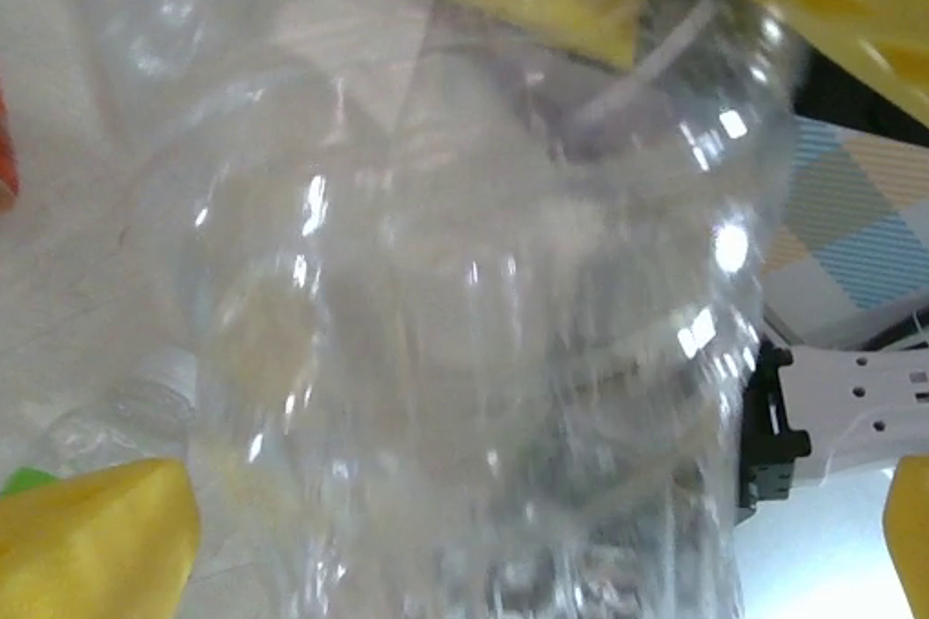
> Where, left or right, would the white-capped plastic bottle @ (141, 419) be in a top-bottom flipped copy of the picture?
left
> If the image centre were the origin and the x-axis pointed right, would the white ribbed cap @ (170, 368)'s x value be negative or positive?
negative
